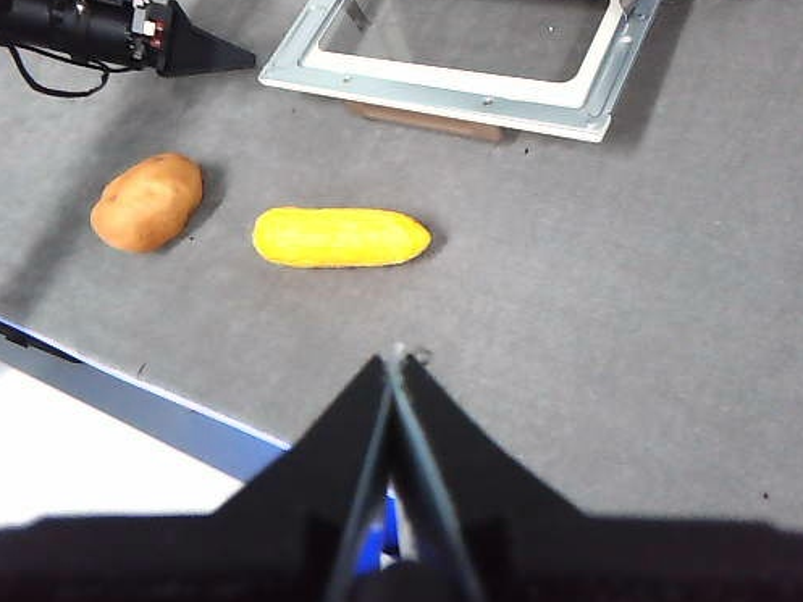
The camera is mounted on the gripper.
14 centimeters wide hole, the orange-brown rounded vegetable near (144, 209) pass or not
yes

